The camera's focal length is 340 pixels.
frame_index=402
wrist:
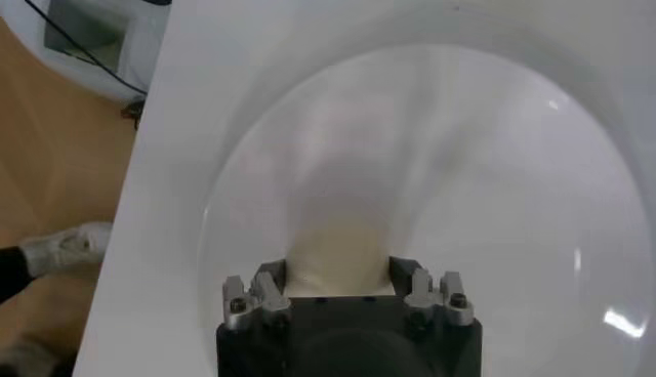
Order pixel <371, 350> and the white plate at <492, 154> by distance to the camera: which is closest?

Pixel <371, 350>.

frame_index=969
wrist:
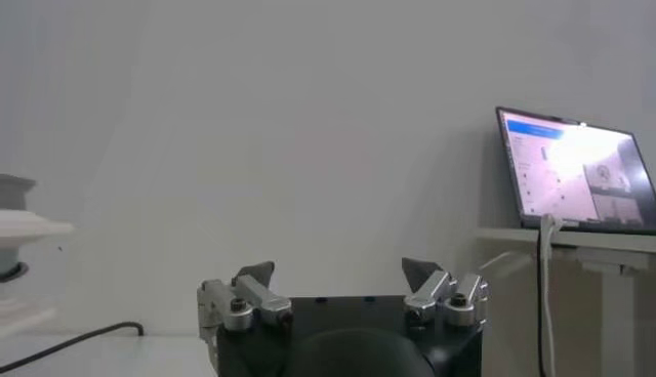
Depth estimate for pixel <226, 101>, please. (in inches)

About 23.6 inches.

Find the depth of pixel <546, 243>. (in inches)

About 17.9 inches.

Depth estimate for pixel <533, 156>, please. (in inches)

About 25.4 inches.

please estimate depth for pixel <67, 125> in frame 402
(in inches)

About 37.0 inches.

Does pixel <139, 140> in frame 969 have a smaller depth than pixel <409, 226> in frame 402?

No.

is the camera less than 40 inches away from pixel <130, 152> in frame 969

Yes.

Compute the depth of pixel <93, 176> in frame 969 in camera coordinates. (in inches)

About 21.7 inches.

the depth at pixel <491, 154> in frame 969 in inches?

About 28.0 inches.

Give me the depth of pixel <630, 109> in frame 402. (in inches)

About 10.1 inches.

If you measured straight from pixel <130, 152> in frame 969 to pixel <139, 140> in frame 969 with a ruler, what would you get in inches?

About 0.9 inches.

